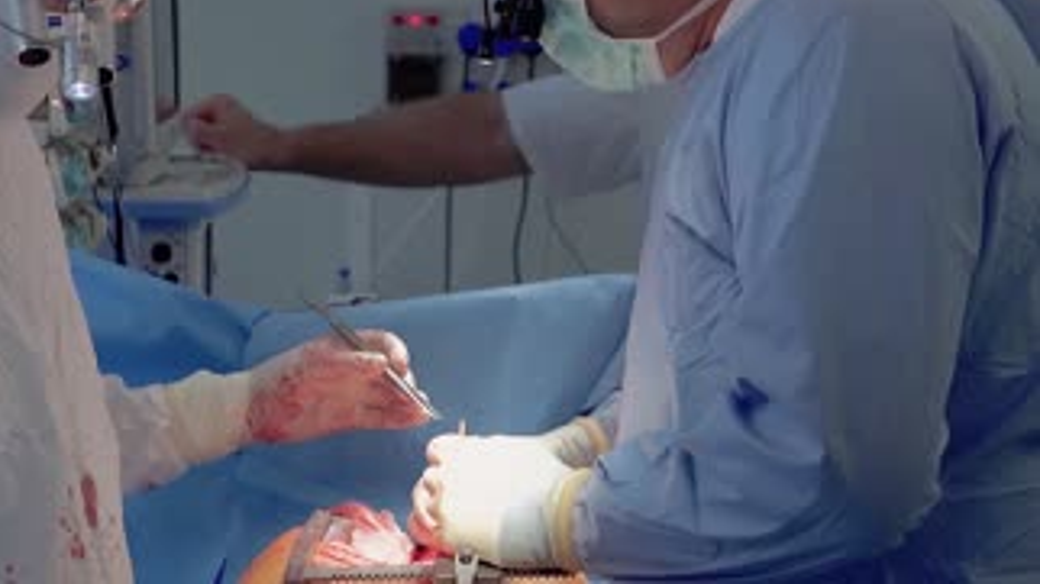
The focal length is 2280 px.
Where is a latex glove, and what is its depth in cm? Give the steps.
Position in the image: (295, 398)
Edges: (172, 421), (411, 375)
Apparent size = √((411 - 172)² + (421 - 375)²) = 243 px
Real size ≈ 16.5 cm
Depth = focal length × real size / apparent size = 2280 × 16.5 / 243 = 154.8 cm
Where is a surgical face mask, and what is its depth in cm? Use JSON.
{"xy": [634, 53], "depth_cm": 142.7}
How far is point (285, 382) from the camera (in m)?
1.55
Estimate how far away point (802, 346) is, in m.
1.20
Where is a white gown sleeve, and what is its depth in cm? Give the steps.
Position in the image: (576, 133)
Edges: (502, 98), (644, 166)
Apparent size = √((644 - 502)² + (166 - 98)²) = 157 px
Real size ≈ 13.0 cm
Depth = focal length × real size / apparent size = 2280 × 13.0 / 157 = 188.8 cm
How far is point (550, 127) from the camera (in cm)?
188.9
